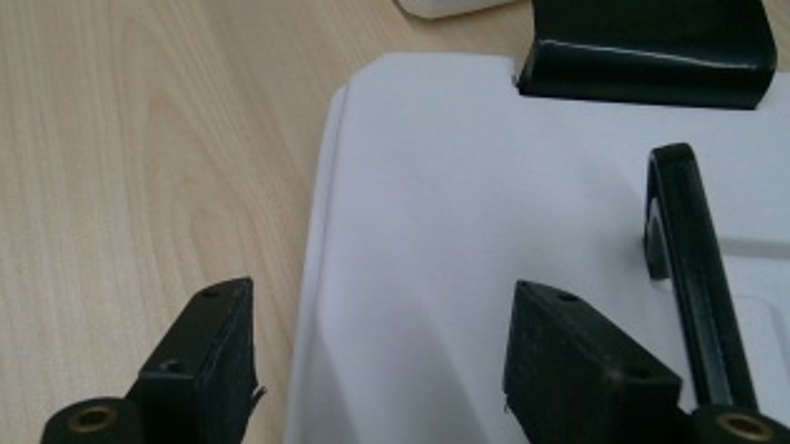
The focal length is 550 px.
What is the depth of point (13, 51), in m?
0.206
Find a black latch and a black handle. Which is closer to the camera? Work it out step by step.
Black latch: at (648, 43), depth ~ 15.1 cm
Black handle: at (690, 262), depth ~ 8.3 cm
Compare the depths: 8.3 < 15.1
Closer: black handle
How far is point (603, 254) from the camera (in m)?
0.138
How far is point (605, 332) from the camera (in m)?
0.078
